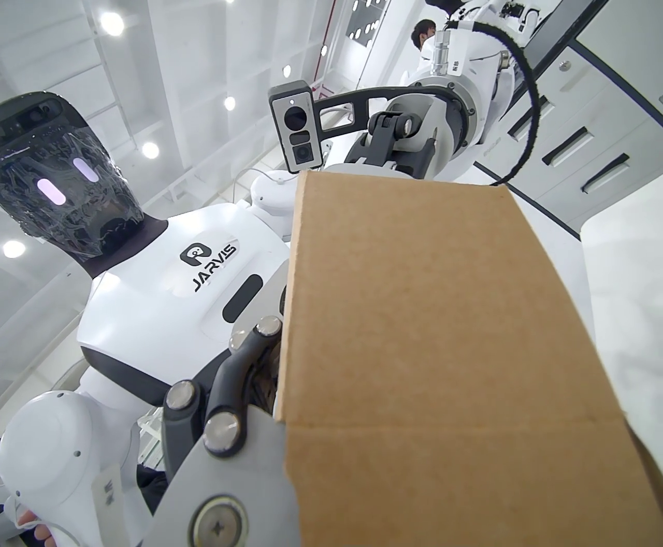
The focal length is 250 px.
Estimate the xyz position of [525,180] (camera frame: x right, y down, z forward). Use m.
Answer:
(0.665, -0.277, 0.753)

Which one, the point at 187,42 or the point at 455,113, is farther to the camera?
the point at 187,42

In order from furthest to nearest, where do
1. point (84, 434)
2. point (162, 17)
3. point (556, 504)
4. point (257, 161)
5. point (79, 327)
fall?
point (257, 161) > point (162, 17) > point (79, 327) > point (84, 434) > point (556, 504)

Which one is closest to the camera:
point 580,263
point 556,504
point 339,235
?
point 556,504

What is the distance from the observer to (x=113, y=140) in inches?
138.49

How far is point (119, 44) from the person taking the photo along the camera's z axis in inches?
121.21

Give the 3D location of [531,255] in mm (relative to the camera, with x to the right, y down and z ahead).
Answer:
(68, -4, 76)

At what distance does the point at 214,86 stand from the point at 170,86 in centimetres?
83.5

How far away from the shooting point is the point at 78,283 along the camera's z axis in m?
3.916

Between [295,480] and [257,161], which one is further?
[257,161]

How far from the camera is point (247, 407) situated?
0.214 ft

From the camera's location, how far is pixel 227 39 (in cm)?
391.6

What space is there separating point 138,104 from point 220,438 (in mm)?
5074

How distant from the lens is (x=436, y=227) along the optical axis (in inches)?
3.25

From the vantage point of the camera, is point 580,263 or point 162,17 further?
point 162,17

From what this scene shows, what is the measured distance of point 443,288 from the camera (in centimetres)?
7.0

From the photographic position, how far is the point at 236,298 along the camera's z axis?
12.05 inches

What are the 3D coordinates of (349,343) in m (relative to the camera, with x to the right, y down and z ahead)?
(0.007, 0.019, 0.061)

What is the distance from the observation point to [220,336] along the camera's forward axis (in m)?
0.285

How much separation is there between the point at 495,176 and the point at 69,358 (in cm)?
586.3

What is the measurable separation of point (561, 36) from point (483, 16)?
43.33 inches

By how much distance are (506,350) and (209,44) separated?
5.395 metres

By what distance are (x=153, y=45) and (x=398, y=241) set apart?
15.938 feet
